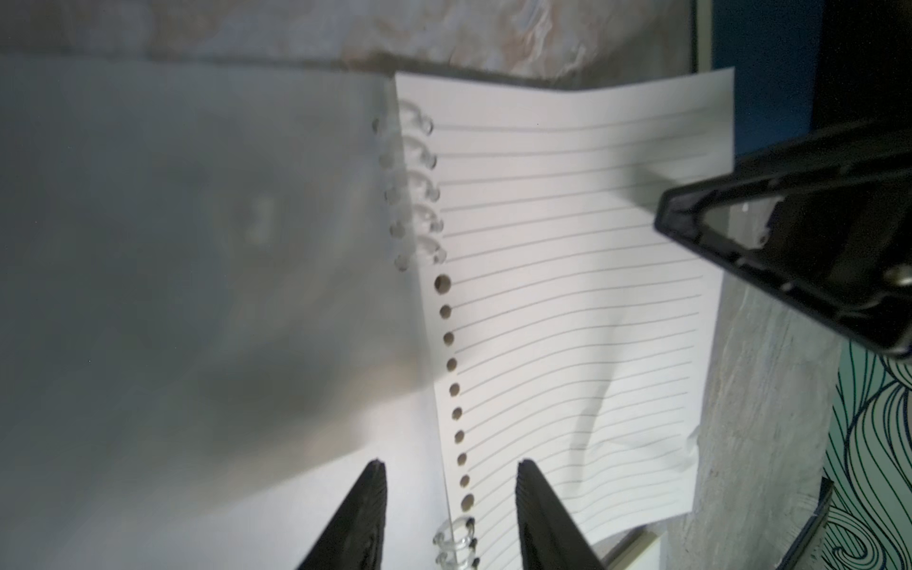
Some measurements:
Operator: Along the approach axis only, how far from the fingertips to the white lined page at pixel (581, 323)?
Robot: 0.07 metres ahead.
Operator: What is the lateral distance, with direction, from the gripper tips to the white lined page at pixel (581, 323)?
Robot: Around 0.06 metres right.
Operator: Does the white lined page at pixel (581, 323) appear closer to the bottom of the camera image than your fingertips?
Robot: No.
